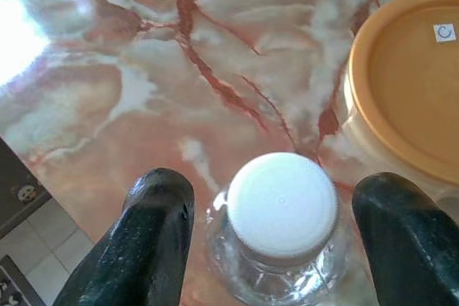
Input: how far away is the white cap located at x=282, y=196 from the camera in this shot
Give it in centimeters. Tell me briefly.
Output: The white cap located at x=282, y=196 appears at a camera distance of 8.4 cm.
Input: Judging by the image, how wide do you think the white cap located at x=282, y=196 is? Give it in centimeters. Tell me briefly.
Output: The white cap located at x=282, y=196 has a width of 2.5 cm.
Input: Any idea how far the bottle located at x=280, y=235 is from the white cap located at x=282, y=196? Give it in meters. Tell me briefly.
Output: The bottle located at x=280, y=235 and the white cap located at x=282, y=196 are 0.009 m apart.
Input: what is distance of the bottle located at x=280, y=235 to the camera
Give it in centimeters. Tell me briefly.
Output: In this image, the depth of the bottle located at x=280, y=235 is roughly 7.9 cm.
